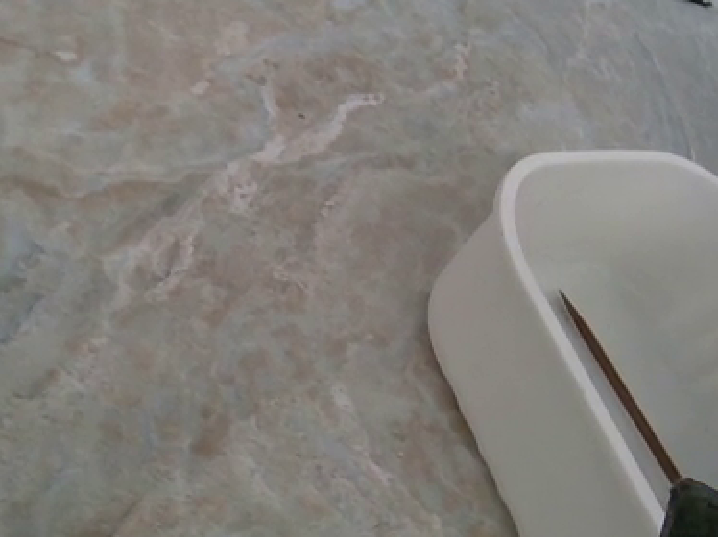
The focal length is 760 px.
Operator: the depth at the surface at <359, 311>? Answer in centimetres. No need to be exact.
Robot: 28 cm
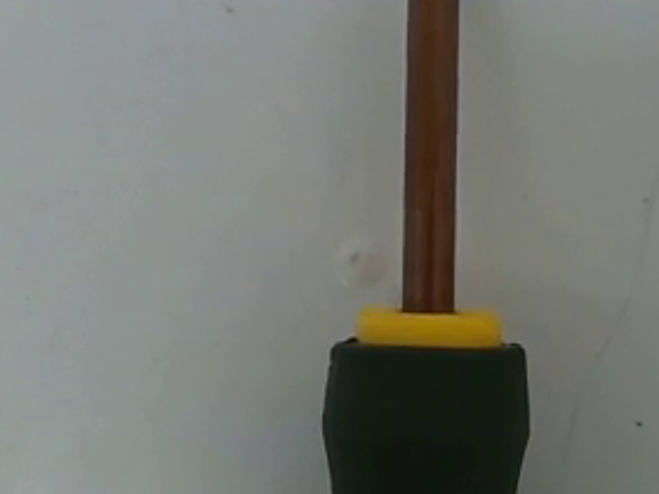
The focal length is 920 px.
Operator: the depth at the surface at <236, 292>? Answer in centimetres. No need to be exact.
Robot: 10 cm
